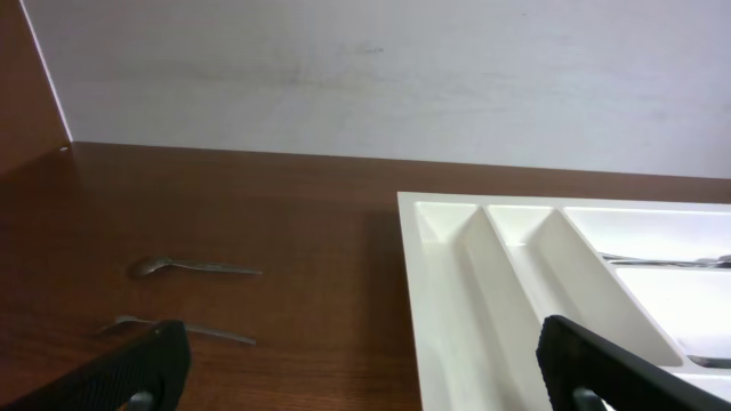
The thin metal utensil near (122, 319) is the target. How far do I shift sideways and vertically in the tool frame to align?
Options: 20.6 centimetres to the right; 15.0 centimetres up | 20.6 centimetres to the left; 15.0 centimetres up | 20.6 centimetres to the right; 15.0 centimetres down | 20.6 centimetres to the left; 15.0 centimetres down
20.6 centimetres to the left; 15.0 centimetres down

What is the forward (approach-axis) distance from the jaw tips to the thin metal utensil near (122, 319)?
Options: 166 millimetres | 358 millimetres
166 millimetres

